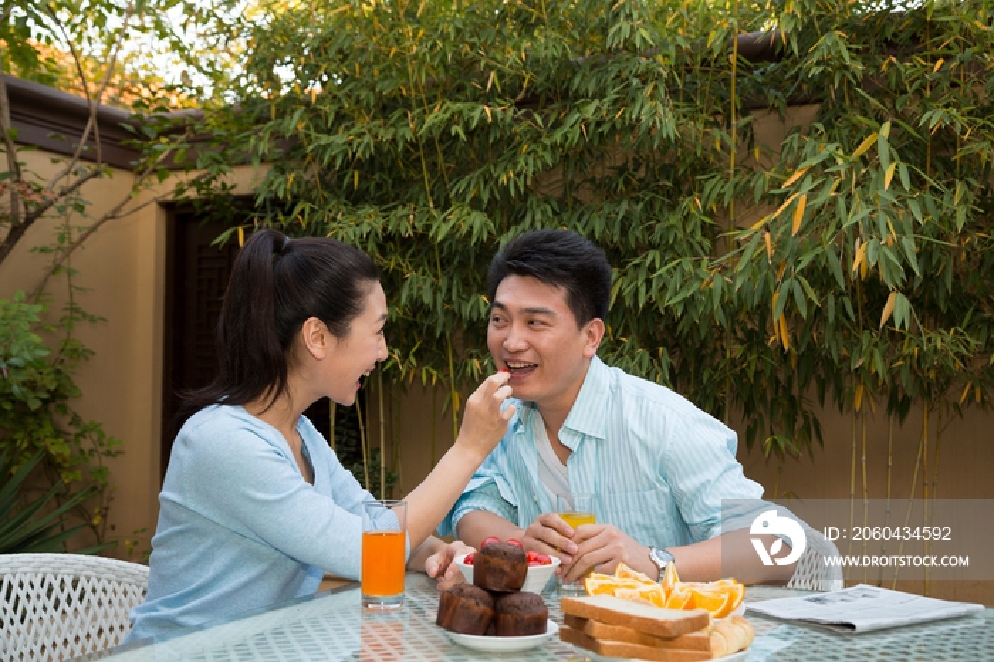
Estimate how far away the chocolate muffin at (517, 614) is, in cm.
123.3
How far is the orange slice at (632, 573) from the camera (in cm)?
135.4
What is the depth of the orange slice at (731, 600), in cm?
124.0
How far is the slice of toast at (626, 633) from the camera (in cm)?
112.1
